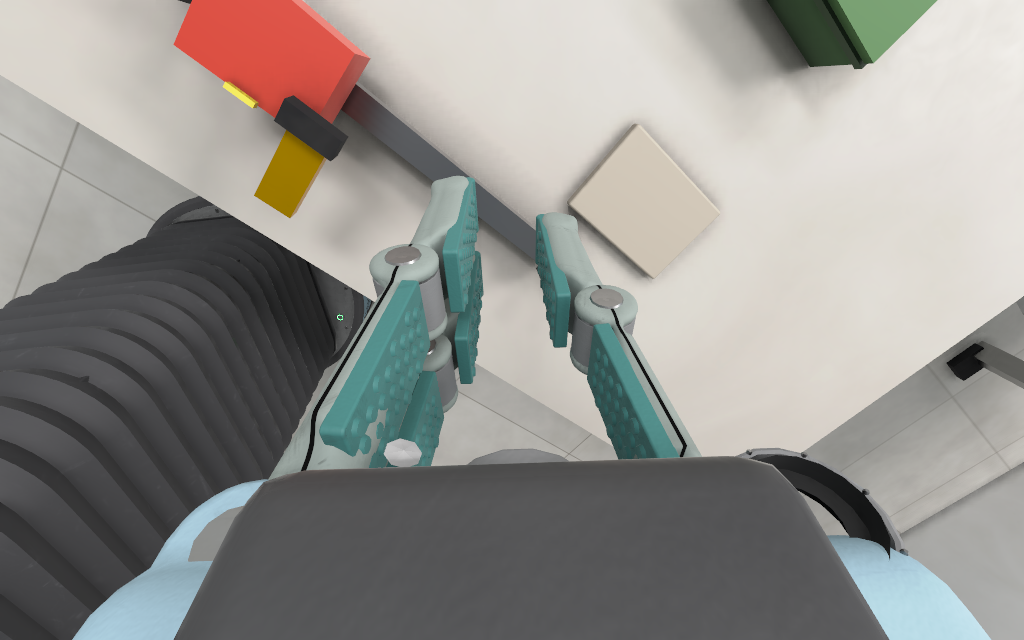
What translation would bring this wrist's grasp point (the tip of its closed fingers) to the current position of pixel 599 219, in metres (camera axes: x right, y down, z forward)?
(0.094, -0.089, 0.312)

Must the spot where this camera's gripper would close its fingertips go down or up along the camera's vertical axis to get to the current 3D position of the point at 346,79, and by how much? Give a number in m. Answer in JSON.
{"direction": "up", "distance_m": 0.159}

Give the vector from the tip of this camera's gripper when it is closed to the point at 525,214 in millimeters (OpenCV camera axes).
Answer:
(16, -95, 315)

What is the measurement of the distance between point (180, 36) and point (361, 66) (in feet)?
0.368

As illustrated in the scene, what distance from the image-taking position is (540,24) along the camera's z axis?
1.203 ft

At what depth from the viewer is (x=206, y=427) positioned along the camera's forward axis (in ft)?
1.893

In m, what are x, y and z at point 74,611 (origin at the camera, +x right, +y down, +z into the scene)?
(-0.397, 0.265, 0.380)

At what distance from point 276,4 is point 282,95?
0.052 meters

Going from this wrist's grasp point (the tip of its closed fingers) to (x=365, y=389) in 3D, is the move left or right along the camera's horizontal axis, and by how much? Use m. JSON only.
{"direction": "left", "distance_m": 0.021}

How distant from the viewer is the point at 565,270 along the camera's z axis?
0.362ft

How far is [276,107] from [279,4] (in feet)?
0.201

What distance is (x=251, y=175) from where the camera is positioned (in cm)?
40.1

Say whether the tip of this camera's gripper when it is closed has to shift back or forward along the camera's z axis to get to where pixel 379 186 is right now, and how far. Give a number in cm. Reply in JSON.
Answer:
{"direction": "forward", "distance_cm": 28.6}

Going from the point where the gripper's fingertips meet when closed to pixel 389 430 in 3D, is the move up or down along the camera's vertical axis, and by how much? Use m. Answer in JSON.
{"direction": "down", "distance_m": 0.036}

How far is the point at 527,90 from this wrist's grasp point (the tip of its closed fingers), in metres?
0.325

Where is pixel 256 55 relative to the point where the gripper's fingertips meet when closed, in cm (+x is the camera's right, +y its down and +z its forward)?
(-17.0, -15.9, 14.8)

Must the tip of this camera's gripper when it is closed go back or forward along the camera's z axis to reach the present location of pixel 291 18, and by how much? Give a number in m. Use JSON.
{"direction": "forward", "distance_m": 0.140}

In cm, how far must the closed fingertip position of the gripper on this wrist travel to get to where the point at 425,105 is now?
32.3

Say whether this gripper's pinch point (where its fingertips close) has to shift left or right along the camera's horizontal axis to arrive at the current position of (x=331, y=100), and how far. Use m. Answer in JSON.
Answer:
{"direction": "left", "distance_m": 0.131}

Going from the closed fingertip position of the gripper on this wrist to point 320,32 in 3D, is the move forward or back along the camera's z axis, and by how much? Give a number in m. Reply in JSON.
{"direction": "forward", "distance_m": 0.145}
